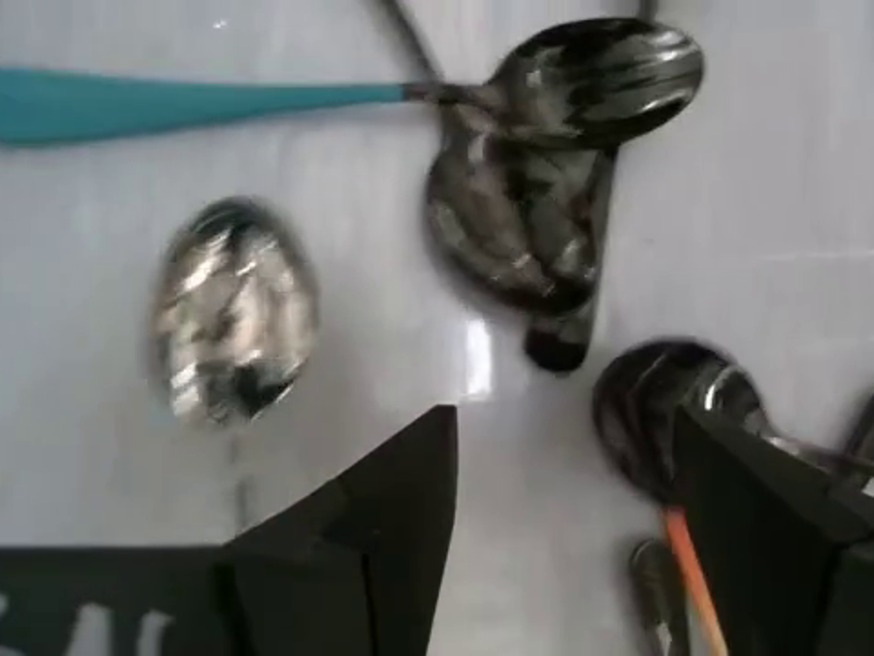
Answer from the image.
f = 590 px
Would the teal handle remain out ahead of the end effector after it moves 0.064 metres forward? True or false?
false
relative position of the spoon at x=235, y=308 wrt fingertips in gripper coords
Report lengths in meters. Use signs: + is right and down and forward.
(-0.074, -0.011, +0.038)
Which way should I jog the tool to line it up with the teal handle, left or right?
left
